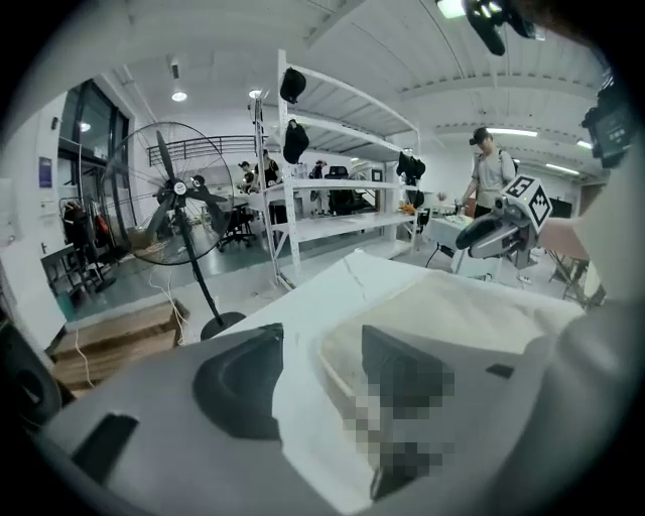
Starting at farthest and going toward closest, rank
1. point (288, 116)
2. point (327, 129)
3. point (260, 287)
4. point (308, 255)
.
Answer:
point (308, 255)
point (260, 287)
point (327, 129)
point (288, 116)

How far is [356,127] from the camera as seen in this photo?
5.437ft

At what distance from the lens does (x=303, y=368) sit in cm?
15.4

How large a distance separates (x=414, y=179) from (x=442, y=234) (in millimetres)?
887

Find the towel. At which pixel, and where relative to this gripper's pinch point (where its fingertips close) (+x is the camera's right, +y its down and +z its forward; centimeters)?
[455,312], offset (22.1, 4.6, 9.3)

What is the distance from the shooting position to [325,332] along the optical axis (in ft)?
0.671

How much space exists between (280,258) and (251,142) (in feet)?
20.468

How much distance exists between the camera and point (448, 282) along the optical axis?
28.5 cm

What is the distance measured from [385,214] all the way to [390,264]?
1.998 meters

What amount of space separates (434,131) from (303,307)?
17.436ft

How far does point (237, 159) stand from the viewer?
506.1 cm

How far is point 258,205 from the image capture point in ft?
5.969

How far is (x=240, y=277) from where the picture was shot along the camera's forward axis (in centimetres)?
141.0

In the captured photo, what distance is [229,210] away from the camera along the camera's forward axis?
91.1cm

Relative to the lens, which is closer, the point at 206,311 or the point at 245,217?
the point at 206,311

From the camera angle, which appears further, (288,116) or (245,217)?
(245,217)

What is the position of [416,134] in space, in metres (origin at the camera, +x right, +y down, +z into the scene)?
(1.344, -1.711, 1.605)

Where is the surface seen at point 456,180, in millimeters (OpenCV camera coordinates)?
(4268, -2369, 3613)
